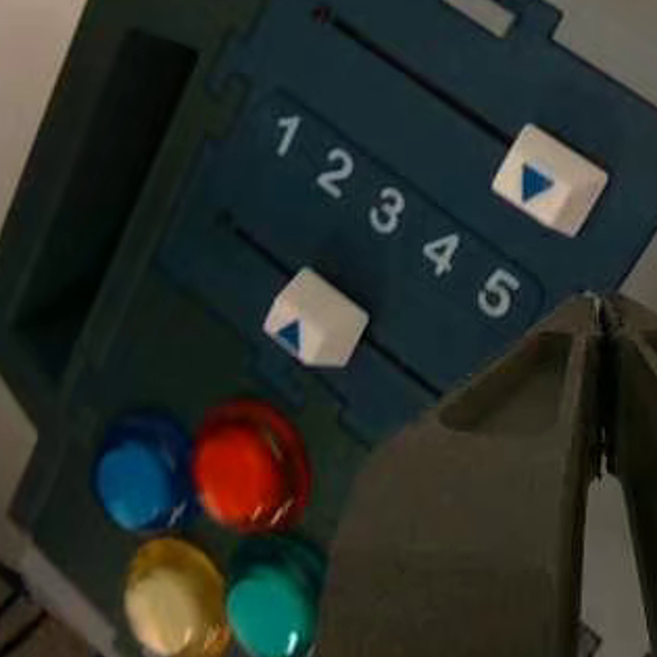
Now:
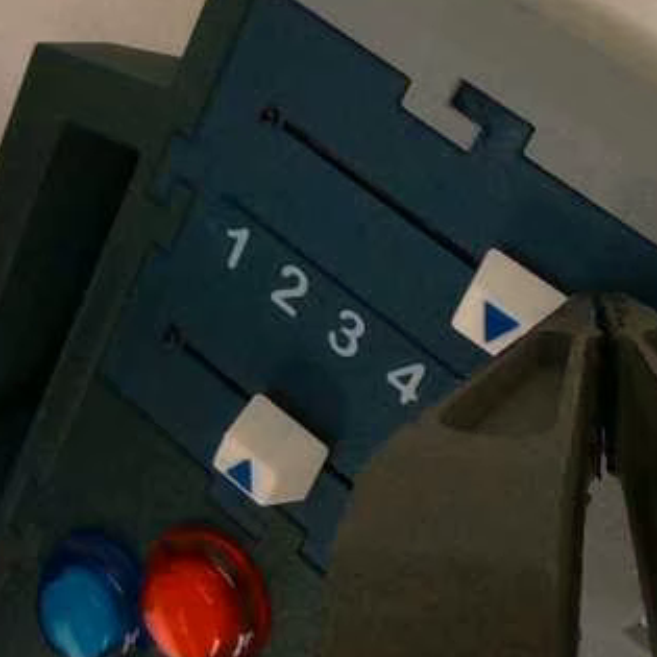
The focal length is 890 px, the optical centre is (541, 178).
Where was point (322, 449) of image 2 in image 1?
[362, 315]
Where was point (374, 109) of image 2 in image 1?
[417, 3]
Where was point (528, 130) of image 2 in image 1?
[557, 16]
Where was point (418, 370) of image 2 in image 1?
[452, 241]
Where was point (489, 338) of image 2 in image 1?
[526, 198]
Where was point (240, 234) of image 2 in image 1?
[291, 122]
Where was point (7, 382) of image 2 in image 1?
[64, 280]
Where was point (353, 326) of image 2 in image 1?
[393, 203]
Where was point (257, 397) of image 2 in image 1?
[303, 270]
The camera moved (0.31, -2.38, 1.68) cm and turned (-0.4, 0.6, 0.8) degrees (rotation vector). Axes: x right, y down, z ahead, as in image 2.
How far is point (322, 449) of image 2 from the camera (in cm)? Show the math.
Match in image 1: (362, 315)
Lens distortion: small
With the camera's turn undone = (362, 315) rotated by (0.4, -0.6, -0.8) degrees = (354, 311)
Shift in y = 311 - 449 = -138 px
Pixels from centre = 311 - 178 = 133 px
Depth = (focal length * move down - pixels from centre * move ahead) / shift = (890 * (-2.38) - 133 * 1.68) / (-138) = (-2118.2 - 223.44) / (-138) = -2341.64 / (-138) = 17.0 cm
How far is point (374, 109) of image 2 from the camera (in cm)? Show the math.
Match in image 1: (417, 3)
Lens distortion: small
With the camera's turn undone = (417, 3) rotated by (0.4, -0.6, -0.8) degrees = (405, -2)
Shift in y = -2 - 109 = -111 px
Pixels from centre = -2 - 178 = -180 px
Depth = (focal length * move down - pixels from centre * move ahead) / shift = (890 * (-2.38) - (-180) * 1.68) / (-111) = (-2118.2 - (-302.4)) / (-111) = -1815.8 / (-111) = 16.4 cm
